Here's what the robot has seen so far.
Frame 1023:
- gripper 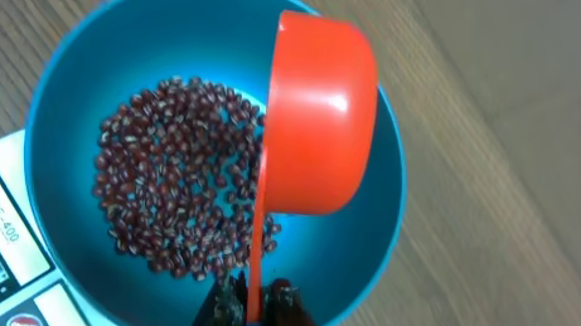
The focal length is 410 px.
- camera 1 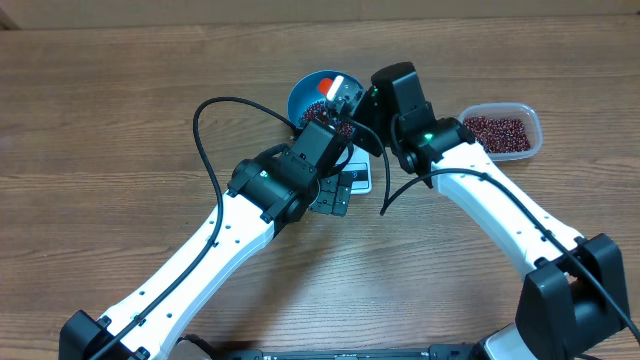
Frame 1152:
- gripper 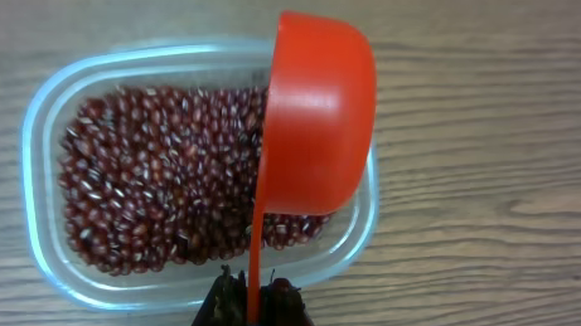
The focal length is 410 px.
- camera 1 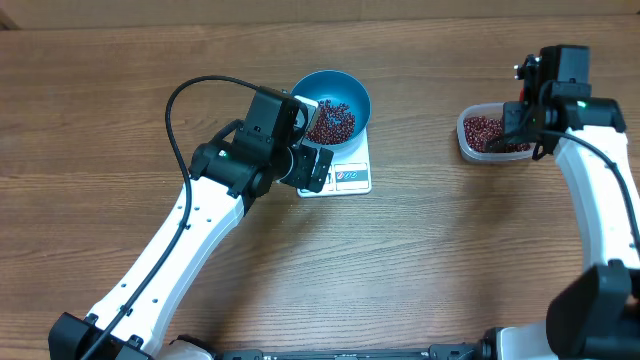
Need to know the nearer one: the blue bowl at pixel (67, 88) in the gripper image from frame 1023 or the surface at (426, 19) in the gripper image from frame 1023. blue bowl at pixel (67, 88) in the gripper image from frame 1023
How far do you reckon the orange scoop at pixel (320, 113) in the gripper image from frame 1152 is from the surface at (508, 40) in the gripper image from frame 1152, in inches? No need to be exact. 11
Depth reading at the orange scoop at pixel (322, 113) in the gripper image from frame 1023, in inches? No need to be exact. 4
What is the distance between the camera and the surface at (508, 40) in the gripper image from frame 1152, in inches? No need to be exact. 12
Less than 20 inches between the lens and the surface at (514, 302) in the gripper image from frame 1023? yes
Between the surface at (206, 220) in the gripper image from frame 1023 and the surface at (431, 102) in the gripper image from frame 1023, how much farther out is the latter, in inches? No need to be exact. 6
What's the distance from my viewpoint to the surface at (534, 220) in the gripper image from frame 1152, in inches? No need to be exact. 12
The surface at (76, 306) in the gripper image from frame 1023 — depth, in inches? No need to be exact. 8
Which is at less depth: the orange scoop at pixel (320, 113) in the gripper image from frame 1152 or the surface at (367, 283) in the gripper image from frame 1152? orange scoop at pixel (320, 113) in the gripper image from frame 1152
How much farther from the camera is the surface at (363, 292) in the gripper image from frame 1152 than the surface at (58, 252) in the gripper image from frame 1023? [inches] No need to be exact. 6
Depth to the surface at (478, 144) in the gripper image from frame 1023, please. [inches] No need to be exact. 15
